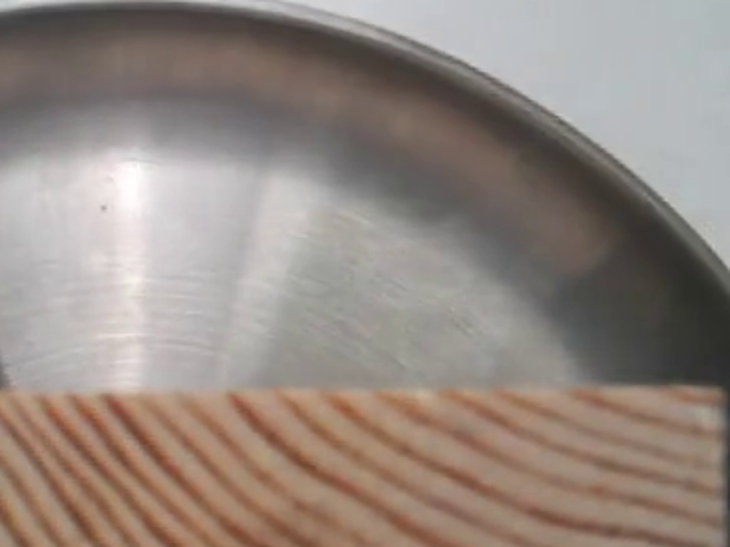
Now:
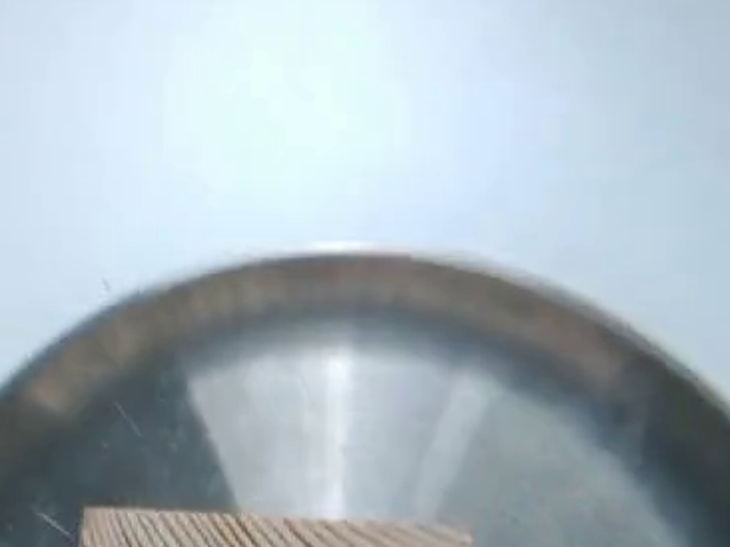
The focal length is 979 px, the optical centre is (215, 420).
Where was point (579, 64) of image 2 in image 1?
out of view
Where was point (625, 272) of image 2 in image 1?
[519, 36]
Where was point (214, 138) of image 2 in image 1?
out of view
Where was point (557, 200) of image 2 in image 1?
out of view
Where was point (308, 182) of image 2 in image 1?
out of view
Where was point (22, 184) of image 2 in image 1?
out of view
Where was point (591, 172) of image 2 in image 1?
out of view
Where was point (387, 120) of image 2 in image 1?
out of view
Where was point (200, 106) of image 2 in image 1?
out of view
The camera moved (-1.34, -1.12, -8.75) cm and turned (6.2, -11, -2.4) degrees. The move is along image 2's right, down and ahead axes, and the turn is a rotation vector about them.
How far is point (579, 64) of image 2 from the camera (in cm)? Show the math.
In image 1: out of view, so can't triangulate
Estimated depth ≈ 29.7 cm
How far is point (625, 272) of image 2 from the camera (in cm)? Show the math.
In image 1: (519, 36)
Lens distortion: small
With the camera's turn undone = (519, 36) rotated by (-6.2, 11, 2.4) degrees = (740, 145)
Shift in y = 145 − 272 = -127 px
Pixels from centre = 145 − 420 = -275 px
Depth = (focal length × move down − pixels from centre × move ahead) / shift = (979 × (-1.12) − (-275) × (-8.75)) / (-127) = (-1096.48 − 2406.25) / (-127) = -3502.73 / (-127) = 27.6 cm
